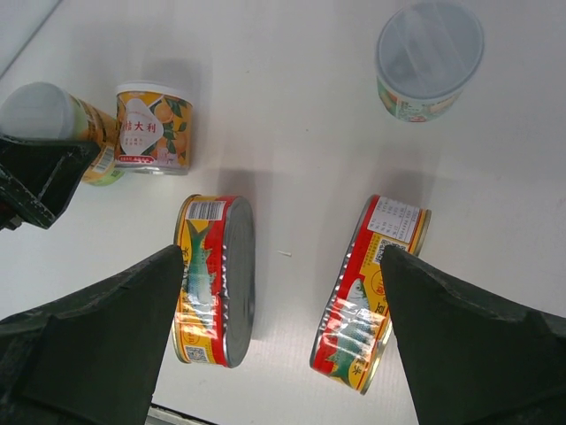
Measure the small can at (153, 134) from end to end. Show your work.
Actual size ≈ 7.5 cm
Edge pixels: (153, 173), (154, 83)
Size in the image = √((154 − 153)² + (173 − 83)²) = 90 px
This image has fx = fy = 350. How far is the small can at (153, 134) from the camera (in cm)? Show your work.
Distance = focal length × actual size / size in the image = 350 × 7.5 / 90 = 29.2 cm
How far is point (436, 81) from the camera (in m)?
0.22
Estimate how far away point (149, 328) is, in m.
0.11
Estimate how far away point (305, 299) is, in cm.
31.4
